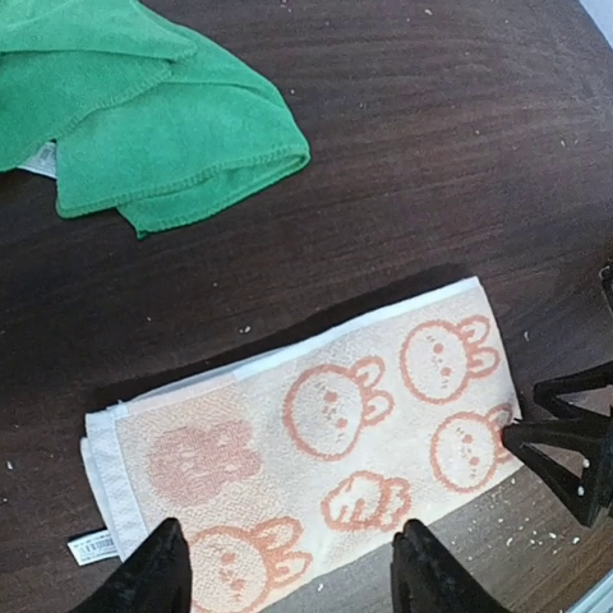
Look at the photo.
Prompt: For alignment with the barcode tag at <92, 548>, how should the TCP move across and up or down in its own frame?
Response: The gripper should go 11.0 cm to the left and 11.3 cm down.

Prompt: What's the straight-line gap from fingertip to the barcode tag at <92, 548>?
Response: My estimate: 17.1 cm.

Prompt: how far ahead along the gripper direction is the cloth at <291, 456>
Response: Around 9.9 cm to go.

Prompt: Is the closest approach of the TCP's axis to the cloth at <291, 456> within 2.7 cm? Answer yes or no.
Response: No.

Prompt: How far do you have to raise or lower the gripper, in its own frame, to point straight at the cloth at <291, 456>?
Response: The gripper's vertical error to the cloth at <291, 456>, expressed in its own frame, is 6.3 cm down.

